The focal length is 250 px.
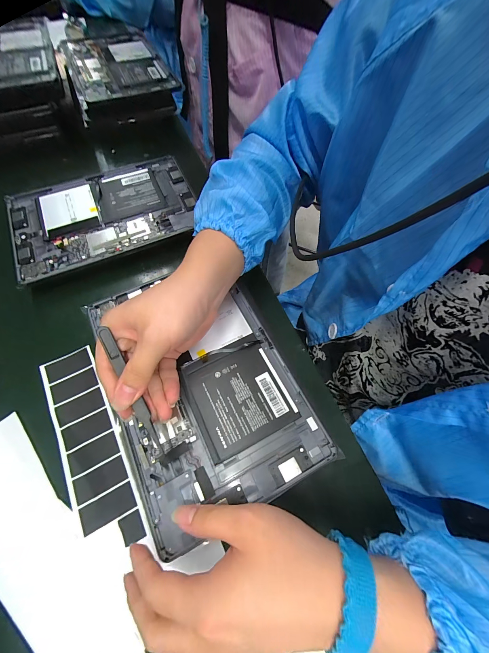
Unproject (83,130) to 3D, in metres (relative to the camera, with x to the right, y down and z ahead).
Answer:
(-0.298, -0.361, 0.470)

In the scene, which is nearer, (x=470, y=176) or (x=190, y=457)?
(x=470, y=176)

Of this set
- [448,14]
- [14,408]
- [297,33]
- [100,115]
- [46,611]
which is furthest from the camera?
[100,115]

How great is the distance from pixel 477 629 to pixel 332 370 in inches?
10.39

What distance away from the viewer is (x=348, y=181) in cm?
24.3

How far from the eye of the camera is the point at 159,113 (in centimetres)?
48.3

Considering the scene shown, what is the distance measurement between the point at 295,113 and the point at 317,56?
41 millimetres

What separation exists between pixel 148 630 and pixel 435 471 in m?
0.240

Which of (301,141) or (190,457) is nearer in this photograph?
(190,457)

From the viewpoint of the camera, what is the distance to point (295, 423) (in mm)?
242

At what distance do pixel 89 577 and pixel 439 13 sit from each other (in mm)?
471

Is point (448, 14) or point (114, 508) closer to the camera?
point (448, 14)

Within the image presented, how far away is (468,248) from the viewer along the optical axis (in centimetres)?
15.6

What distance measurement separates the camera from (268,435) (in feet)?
0.780

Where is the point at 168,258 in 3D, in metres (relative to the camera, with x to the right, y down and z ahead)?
(-0.114, -0.101, 0.381)

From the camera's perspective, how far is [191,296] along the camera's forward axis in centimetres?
20.6

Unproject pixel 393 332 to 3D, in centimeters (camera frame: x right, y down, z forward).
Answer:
(15.0, 0.6, 25.5)

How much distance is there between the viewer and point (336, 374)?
1.208 ft

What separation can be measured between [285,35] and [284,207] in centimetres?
26.0

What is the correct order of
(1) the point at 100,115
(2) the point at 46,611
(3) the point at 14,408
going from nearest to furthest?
(2) the point at 46,611 < (3) the point at 14,408 < (1) the point at 100,115

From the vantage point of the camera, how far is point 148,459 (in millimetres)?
228

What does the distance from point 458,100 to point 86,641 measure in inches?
18.38

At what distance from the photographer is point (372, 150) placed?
0.211m
